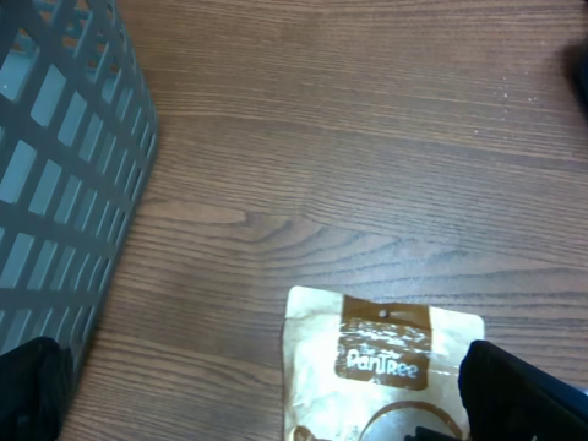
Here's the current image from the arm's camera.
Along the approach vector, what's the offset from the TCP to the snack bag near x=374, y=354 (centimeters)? Close to 16.6 centimeters.
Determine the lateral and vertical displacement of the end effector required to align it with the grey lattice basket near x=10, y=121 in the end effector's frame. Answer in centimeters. The sideways and vertical offset from the gripper's axis to the grey lattice basket near x=10, y=121 is 10.0 centimeters left and 3.7 centimeters up.
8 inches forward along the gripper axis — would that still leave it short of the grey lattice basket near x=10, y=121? No.
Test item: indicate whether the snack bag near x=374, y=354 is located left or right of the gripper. I'd say right.
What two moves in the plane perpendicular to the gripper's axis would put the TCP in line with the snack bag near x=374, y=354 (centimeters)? The in-plane displacement from the gripper axis to the snack bag near x=374, y=354 amounts to 9.5 centimeters right and 16.1 centimeters down.
